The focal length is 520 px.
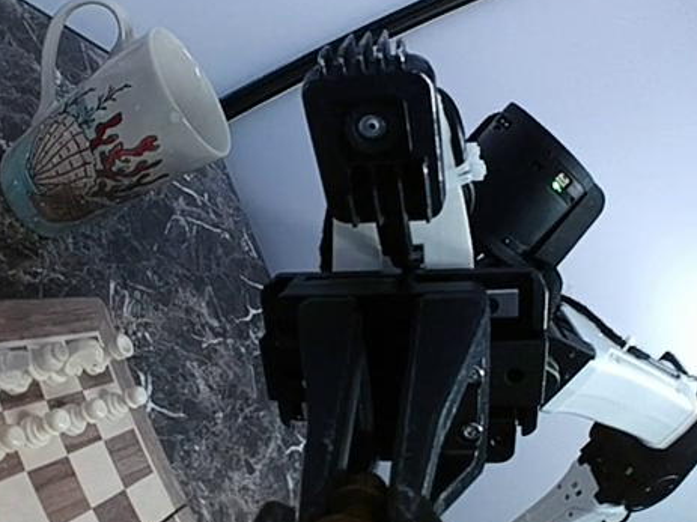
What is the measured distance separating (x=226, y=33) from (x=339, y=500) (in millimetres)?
676

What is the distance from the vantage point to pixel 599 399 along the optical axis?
306 millimetres

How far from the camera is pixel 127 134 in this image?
0.262 m

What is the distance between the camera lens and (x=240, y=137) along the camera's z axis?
83.5 cm

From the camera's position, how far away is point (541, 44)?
0.755m

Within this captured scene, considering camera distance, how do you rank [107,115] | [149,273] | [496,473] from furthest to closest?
[496,473], [149,273], [107,115]

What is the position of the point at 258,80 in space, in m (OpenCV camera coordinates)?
(-0.149, -0.299, 0.815)

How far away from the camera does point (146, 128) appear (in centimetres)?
26.1

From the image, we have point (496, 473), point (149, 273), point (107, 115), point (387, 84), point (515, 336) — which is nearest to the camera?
point (387, 84)

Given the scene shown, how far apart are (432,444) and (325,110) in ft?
0.293

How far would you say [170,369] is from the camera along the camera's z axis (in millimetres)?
395

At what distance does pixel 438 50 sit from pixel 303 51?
221 millimetres

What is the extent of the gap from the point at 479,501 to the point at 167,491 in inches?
24.86

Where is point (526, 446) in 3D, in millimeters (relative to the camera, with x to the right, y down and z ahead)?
(280, 292, 749)

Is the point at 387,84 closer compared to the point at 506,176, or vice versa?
the point at 387,84

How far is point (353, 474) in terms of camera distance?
0.115 meters

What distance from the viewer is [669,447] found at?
35.5cm

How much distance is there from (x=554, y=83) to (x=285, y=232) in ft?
1.618

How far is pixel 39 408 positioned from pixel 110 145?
0.148 m

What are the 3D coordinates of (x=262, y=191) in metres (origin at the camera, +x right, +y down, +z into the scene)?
(-0.137, -0.110, 0.814)

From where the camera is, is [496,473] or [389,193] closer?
[389,193]

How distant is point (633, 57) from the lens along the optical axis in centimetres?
72.1
